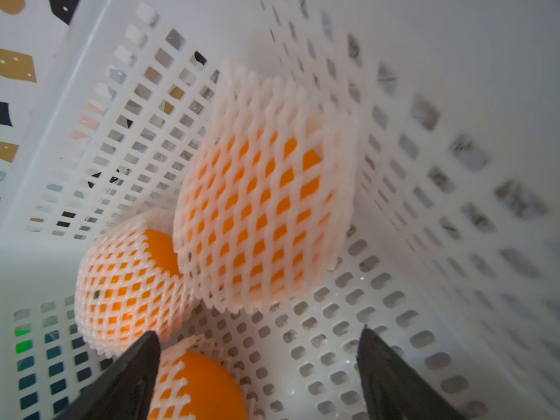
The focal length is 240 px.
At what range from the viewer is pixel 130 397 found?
71 mm

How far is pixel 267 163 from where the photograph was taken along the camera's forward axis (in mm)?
85

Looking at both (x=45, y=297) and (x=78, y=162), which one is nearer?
(x=78, y=162)

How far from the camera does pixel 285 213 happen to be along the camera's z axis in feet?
0.276

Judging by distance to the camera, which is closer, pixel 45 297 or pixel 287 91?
pixel 287 91

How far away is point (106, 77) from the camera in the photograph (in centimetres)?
10.9

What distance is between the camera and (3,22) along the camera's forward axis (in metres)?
0.135

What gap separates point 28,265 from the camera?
156mm

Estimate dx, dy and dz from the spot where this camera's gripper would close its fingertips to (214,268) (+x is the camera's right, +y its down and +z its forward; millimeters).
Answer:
(-19, -27, 0)

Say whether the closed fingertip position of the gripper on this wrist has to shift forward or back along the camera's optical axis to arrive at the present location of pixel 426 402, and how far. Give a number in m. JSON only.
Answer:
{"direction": "back", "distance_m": 0.030}

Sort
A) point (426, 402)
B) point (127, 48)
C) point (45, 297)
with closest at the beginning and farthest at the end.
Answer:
1. point (426, 402)
2. point (127, 48)
3. point (45, 297)

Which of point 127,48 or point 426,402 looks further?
point 127,48

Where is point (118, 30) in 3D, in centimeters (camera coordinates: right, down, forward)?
(-7.2, -7.5, 9.9)

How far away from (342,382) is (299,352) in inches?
1.06

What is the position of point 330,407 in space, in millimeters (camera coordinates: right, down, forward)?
(27, 102, 135)

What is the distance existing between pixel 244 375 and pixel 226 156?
141mm

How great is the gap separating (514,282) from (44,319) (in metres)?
0.247

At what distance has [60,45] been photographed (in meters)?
0.159

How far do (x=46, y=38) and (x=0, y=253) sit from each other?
146 millimetres

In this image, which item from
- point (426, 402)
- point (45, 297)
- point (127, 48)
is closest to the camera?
point (426, 402)

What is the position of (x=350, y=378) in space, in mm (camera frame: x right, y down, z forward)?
(37, 85, 131)

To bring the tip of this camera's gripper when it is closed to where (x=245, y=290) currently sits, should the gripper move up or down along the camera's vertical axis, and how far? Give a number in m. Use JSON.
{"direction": "up", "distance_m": 0.020}

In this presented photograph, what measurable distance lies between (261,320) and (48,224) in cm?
16.3

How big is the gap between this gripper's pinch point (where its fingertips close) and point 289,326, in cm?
5.7

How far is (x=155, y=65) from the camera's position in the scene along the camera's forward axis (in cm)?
11.4

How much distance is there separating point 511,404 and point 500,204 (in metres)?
0.104

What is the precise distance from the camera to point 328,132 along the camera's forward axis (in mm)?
75
